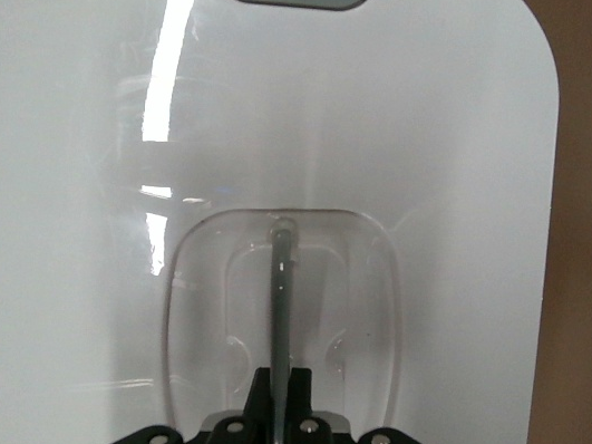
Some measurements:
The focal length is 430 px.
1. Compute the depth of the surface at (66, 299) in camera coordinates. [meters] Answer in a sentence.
From where the picture was taken, the surface at (66, 299) is about 0.202 m away.
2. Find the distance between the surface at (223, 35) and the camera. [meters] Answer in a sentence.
The range from the camera to the surface at (223, 35) is 0.196 m.
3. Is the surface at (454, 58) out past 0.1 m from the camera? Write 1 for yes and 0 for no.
1
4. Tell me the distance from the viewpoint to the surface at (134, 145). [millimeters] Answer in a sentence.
Looking through the camera, the surface at (134, 145) is about 200 mm away.
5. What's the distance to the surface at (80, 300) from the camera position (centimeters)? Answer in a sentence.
The surface at (80, 300) sits 20.3 cm from the camera.
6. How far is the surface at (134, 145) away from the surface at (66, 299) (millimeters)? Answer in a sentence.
distance from the surface at (134, 145) to the surface at (66, 299) is roughly 78 mm
